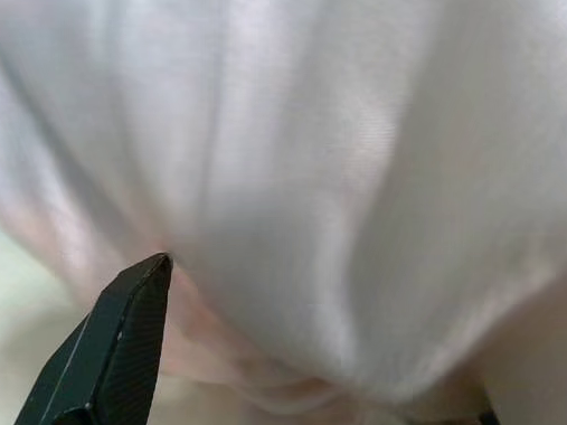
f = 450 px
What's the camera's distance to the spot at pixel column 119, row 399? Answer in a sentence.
It's about 8 centimeters away.
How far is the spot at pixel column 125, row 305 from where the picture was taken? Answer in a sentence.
It's roughly 8 centimeters from the lens.
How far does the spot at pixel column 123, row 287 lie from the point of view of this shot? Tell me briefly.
9 centimeters.
